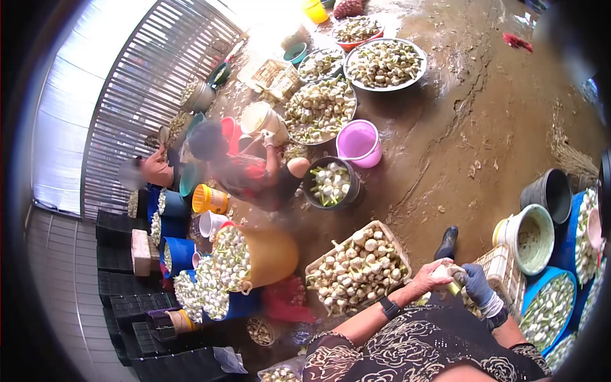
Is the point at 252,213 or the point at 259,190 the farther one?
the point at 252,213

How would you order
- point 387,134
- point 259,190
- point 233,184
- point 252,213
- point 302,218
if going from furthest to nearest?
point 252,213
point 302,218
point 387,134
point 259,190
point 233,184

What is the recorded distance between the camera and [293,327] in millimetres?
1298

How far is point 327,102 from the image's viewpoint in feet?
4.038

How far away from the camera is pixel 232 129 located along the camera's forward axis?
1740 mm

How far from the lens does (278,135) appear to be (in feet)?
4.793

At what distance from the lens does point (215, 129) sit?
884 mm

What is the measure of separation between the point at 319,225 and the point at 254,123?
0.977m

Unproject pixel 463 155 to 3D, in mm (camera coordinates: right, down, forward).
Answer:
(904, -239, 957)

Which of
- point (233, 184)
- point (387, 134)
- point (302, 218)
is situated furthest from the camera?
point (302, 218)

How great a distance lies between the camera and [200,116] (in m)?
2.277

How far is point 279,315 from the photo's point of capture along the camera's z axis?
1.176 m

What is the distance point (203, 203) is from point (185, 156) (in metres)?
1.038

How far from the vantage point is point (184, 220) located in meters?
2.175

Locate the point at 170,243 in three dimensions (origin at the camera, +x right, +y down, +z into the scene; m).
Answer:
(-1.650, 0.551, 1.661)

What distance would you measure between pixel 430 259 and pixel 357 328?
2.921 feet

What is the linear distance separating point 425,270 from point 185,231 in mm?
2766

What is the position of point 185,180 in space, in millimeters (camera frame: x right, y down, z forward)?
(-1731, -176, 2096)

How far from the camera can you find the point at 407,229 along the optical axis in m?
1.077

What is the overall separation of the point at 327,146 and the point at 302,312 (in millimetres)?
1218

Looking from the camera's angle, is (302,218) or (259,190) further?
(302,218)

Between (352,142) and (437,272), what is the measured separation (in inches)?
36.85

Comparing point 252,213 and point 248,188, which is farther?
point 252,213
